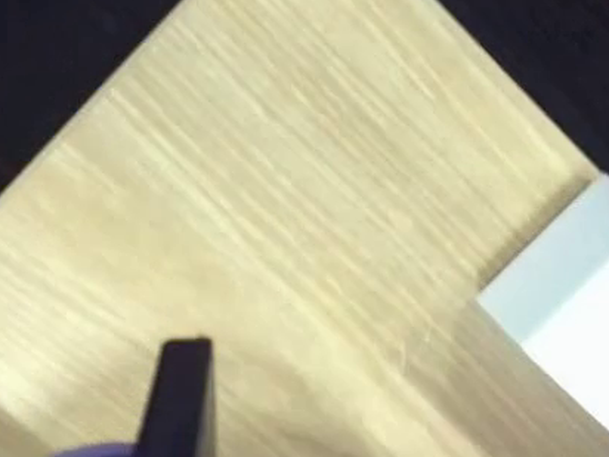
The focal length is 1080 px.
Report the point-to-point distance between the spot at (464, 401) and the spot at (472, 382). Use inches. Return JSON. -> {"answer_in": 0.4}
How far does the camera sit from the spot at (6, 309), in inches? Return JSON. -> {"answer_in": 17.5}
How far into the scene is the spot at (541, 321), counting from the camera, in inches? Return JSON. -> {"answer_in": 16.9}
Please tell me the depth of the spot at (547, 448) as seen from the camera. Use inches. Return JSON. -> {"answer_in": 19.4}
